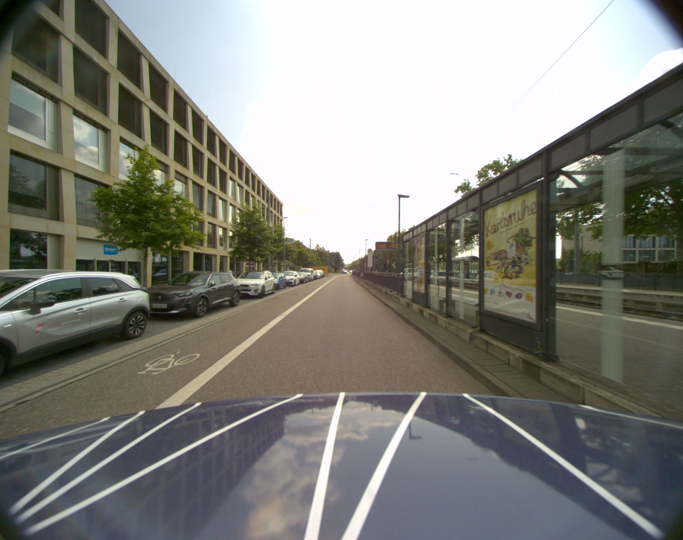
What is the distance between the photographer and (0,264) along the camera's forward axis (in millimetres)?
10820

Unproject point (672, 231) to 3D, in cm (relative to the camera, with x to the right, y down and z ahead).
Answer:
(3024, -375, 2200)

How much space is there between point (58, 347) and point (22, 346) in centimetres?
55

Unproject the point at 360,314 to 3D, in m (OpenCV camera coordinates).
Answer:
(0.65, 1.56, 8.90)

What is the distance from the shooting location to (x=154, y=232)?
421 inches

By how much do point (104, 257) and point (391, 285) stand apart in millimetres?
18677

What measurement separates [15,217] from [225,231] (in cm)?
2105

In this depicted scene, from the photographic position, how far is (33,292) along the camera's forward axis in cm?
388

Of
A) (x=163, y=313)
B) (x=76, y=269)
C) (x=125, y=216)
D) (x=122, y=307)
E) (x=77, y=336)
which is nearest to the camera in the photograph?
(x=77, y=336)

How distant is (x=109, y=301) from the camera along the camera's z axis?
5.07 metres

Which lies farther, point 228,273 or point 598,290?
point 228,273

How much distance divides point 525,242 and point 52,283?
7.63 meters

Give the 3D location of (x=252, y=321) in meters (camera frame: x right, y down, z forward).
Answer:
(-3.13, 1.68, 8.35)

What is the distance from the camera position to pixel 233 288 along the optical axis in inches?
414

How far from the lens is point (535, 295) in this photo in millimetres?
3022

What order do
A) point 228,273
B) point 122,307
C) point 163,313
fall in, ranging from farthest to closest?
point 228,273, point 163,313, point 122,307

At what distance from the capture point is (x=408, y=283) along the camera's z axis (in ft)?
29.2

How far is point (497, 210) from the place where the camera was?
3755mm

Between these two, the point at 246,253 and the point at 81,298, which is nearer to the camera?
the point at 81,298

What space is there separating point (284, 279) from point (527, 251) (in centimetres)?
1936

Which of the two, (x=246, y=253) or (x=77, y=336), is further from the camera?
(x=246, y=253)

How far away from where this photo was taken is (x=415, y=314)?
7.43 metres

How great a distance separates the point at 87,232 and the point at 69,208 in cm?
149
